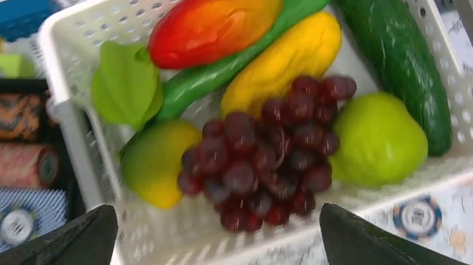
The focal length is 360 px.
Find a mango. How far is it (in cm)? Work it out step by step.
Pixel: (150, 164)
Endpoints: (144, 199), (169, 121)
Apparent size = √((169 − 144)² + (199 − 121)²) = 82 px
Actual size ≈ 6.2 cm
Distance = focal length × actual size ÷ apparent size = 360 × 6.2 ÷ 82 = 27.2 cm
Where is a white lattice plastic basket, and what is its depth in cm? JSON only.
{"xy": [175, 242], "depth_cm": 31.9}
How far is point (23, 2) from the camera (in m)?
0.322
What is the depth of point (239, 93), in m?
0.283
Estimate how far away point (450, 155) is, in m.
0.288
